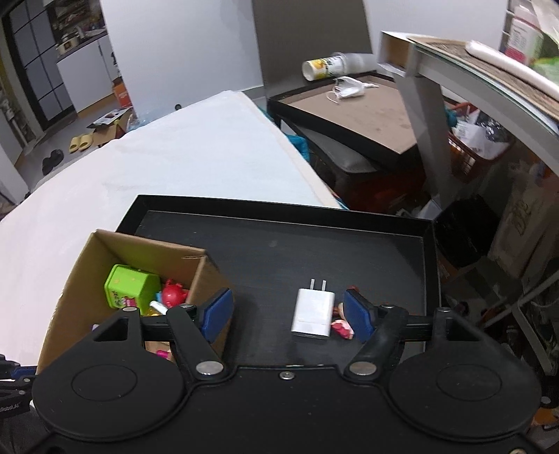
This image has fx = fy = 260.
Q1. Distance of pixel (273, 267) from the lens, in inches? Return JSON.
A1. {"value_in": 11.9}

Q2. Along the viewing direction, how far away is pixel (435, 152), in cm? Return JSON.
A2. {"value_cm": 32.9}

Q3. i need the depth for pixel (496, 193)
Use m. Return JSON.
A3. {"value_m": 0.532}

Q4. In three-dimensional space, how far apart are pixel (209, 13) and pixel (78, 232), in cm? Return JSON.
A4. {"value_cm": 138.0}

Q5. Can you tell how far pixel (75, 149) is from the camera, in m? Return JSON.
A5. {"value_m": 1.425}

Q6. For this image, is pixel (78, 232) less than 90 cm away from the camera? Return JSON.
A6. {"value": true}

